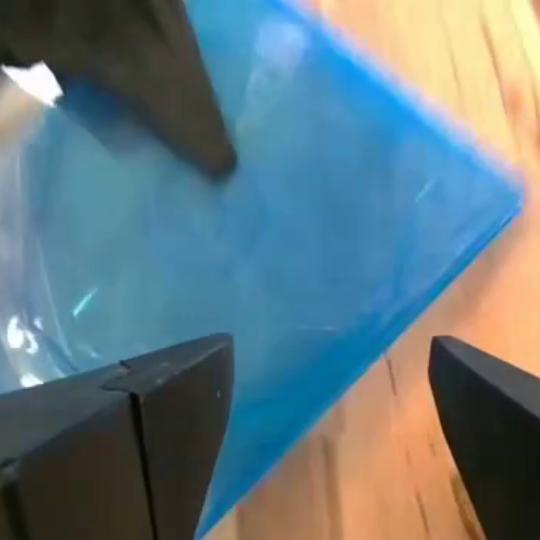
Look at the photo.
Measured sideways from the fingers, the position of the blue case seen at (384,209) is 0.023 m to the right.
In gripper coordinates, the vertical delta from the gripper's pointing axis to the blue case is 0.015 m up.
